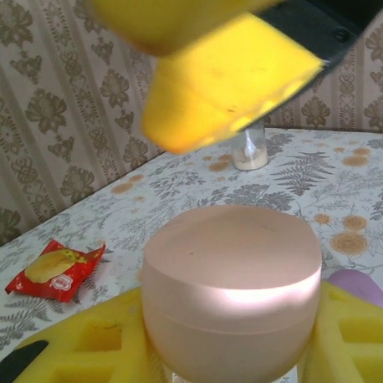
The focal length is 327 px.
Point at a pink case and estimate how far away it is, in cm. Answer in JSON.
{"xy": [232, 274], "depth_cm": 5.8}
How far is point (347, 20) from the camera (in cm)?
11.4
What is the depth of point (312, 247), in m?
0.070
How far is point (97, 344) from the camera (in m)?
0.067
